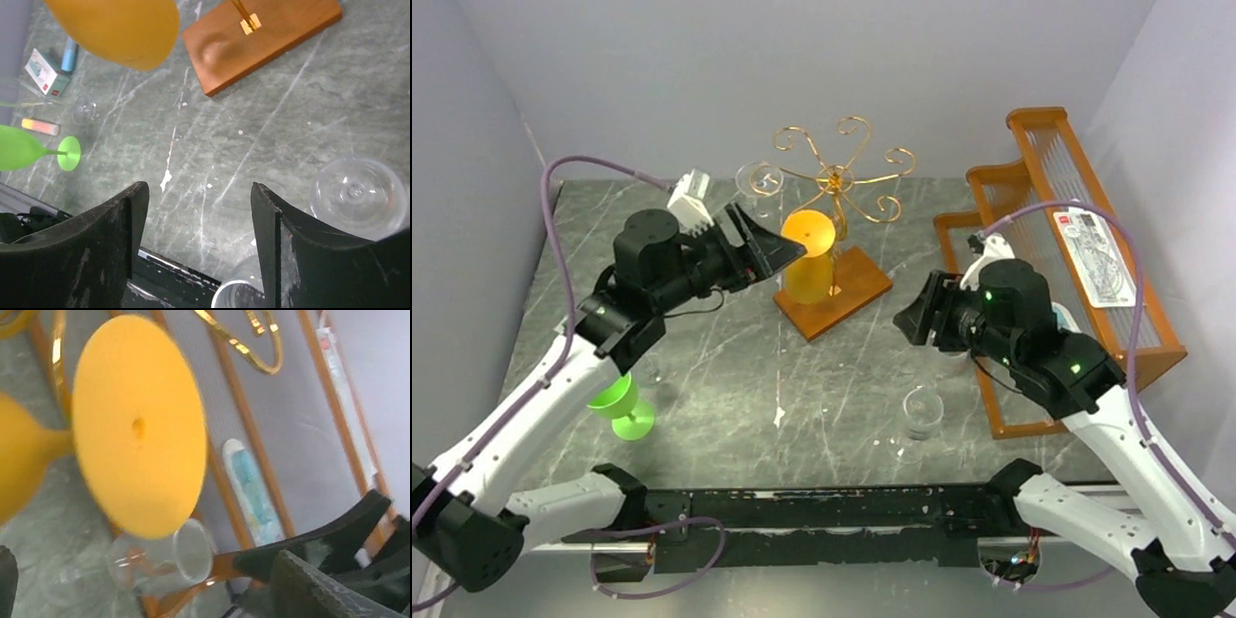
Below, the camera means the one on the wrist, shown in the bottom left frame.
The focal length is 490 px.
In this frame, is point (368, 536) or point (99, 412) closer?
point (99, 412)

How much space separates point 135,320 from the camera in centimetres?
16.3

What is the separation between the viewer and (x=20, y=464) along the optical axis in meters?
0.188

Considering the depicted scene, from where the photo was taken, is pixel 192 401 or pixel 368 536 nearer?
pixel 192 401

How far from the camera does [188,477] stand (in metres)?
0.184

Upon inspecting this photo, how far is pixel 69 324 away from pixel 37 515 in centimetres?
27.0

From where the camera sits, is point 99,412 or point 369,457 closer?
point 99,412

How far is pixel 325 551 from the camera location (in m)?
0.356

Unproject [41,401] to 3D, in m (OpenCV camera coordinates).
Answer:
(-0.194, -0.074, 0.571)

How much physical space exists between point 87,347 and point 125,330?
2.1 centimetres

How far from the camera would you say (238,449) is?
23.91 inches

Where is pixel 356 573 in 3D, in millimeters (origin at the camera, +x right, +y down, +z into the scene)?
(88, 64, 293)

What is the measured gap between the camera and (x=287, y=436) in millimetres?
767

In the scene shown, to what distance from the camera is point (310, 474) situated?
76.2cm

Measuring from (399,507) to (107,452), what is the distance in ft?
2.115

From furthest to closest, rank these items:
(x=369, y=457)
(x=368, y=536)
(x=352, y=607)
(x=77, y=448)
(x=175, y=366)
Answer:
1. (x=369, y=457)
2. (x=368, y=536)
3. (x=175, y=366)
4. (x=77, y=448)
5. (x=352, y=607)

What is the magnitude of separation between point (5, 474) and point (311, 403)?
0.611 metres

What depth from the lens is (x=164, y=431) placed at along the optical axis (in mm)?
177

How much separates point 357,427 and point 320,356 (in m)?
0.099

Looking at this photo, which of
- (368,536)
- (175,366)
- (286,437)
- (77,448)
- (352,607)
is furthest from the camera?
(286,437)

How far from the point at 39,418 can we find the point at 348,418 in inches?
13.59

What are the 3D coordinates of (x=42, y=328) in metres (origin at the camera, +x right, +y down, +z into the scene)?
(-0.194, -0.160, 0.579)

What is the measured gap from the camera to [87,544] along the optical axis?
0.567m
